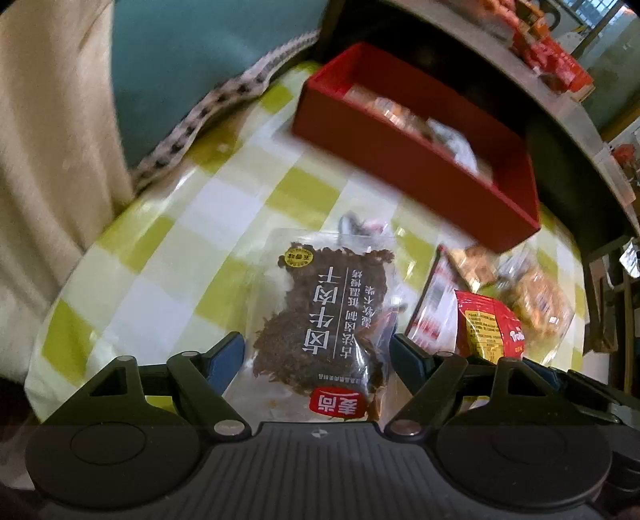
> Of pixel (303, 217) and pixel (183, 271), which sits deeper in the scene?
Pixel (303, 217)
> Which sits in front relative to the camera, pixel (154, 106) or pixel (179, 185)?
Pixel (154, 106)
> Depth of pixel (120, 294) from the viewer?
Approximately 20.1 centimeters
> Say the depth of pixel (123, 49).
Approximately 12.5 centimeters
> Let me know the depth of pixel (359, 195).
Approximately 29.5 centimeters
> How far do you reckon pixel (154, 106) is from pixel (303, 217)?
Approximately 16.1 centimeters
